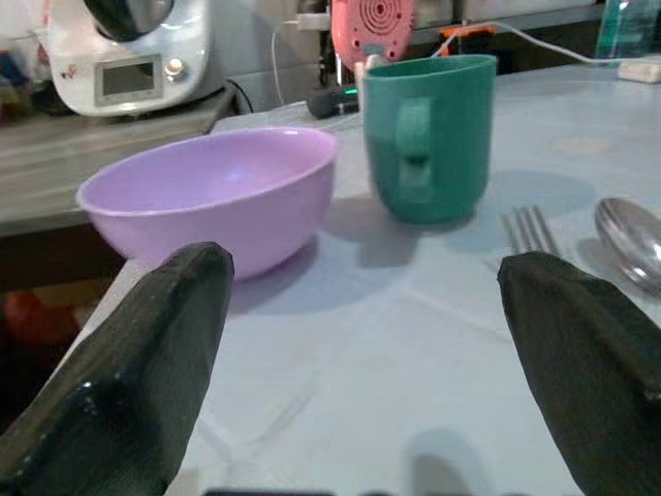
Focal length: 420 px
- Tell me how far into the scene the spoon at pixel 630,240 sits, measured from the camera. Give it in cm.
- 20.5 cm
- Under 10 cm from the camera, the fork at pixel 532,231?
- No
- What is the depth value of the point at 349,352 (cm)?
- 18.5 cm
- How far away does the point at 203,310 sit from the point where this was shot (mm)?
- 82 mm
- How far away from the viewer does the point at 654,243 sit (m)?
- 0.198 m
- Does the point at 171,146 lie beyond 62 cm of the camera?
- No
